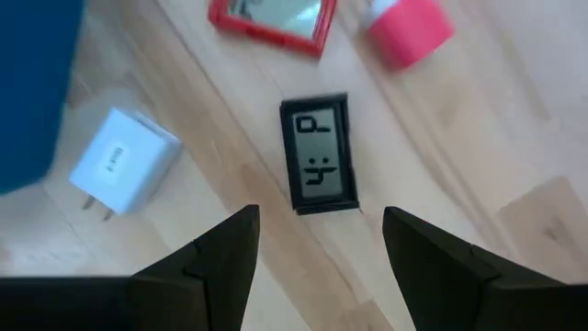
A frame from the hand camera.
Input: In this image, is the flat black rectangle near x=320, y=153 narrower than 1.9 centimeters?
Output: No
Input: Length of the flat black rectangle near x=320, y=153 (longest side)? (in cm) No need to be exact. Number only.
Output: 6
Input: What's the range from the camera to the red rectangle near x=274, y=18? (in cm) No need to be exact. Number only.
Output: 16
